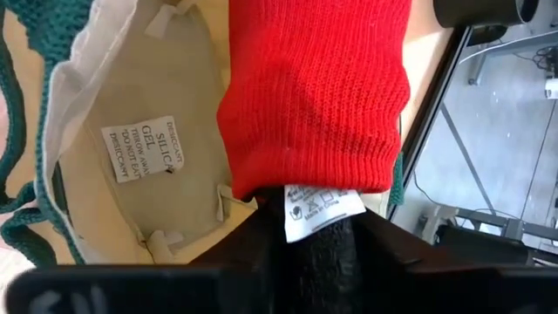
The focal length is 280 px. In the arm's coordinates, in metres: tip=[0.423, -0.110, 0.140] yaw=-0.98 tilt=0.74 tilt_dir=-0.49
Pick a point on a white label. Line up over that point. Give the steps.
White label: pixel (323, 209)
Where the gripper would land: (185, 178)
Error right in the image ≈ -0.019 m, ignoring height (the point only appears right of the landing spot because of the viewpoint)
Error up in the image ≈ 0.006 m, ignoring height (the point only appears below the landing spot because of the viewpoint)
Image right, in the arm's axes = (cos(yaw), sin(yaw)) = (cos(-0.98), sin(-0.98)) = (0.557, -0.830)
Image up, in the arm's axes = (-sin(yaw), cos(yaw)) = (0.830, 0.557)
Move = error right * image right + error up * image up = -0.019 * (0.557, -0.830) + 0.006 * (0.830, 0.557) = (-0.006, 0.019) m
New position = tip + move = (0.423, -0.110) + (-0.006, 0.019) = (0.417, -0.091) m
Length of the move = sqrt((-0.006)^2 + 0.019^2) = 0.01992 m
Lined up already (within 0.02 m)? 0.01992 < 0.02, so yes
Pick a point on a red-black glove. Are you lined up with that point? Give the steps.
Red-black glove: pixel (315, 87)
Where the gripper would land: (185, 178)
Error right in the image ≈ -0.018 m, ignoring height (the point only appears right of the landing spot because of the viewpoint)
Error up in the image ≈ 0.039 m
Image right, in the arm's axes = (cos(yaw), sin(yaw)) = (cos(-0.98), sin(-0.98)) = (0.557, -0.830)
Image up, in the arm's axes = (-sin(yaw), cos(yaw)) = (0.830, 0.557)
Move = error right * image right + error up * image up = -0.018 * (0.557, -0.830) + 0.039 * (0.830, 0.557) = (0.022, 0.037) m
New position = tip + move = (0.423, -0.110) + (0.022, 0.037) = (0.445, -0.073) m
Length of the move = sqrt(0.022^2 + 0.037^2) = 0.043 m
Lined up (within 0.02 m)? 0.043 >= 0.02, so no
